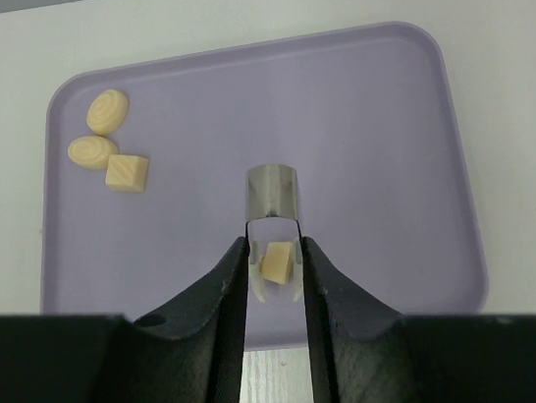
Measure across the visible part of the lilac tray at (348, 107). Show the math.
Physical size ≈ 31.4 cm
Edge pixels: (46, 174), (464, 167)
Size in pixels = √((464 - 46)² + (174 - 167)²) = 418 px
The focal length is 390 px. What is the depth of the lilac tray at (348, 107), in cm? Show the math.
Depth = focal length × physical size / size in pixels = 390 × 31.4 / 418 = 29.3 cm
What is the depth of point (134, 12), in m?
0.333
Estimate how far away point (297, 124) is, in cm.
28.9
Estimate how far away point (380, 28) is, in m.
0.291
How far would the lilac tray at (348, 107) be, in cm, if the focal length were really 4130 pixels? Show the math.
Depth = focal length × physical size / size in pixels = 4130 × 31.4 / 418 = 310.2 cm
